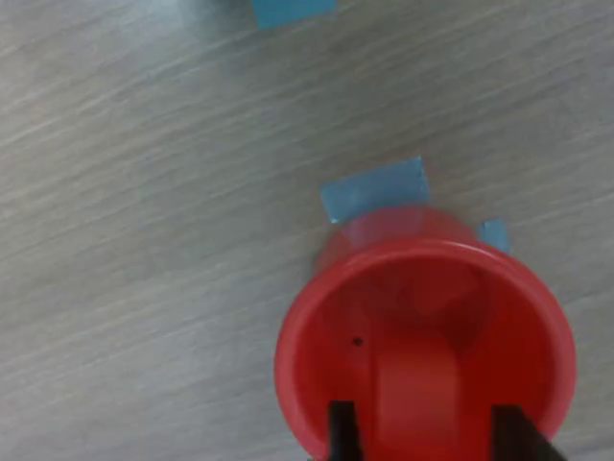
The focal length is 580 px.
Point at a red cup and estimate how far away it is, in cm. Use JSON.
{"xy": [418, 324], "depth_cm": 25.4}
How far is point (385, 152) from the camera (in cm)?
24.1
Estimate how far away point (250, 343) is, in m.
0.273
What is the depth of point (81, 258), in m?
0.265
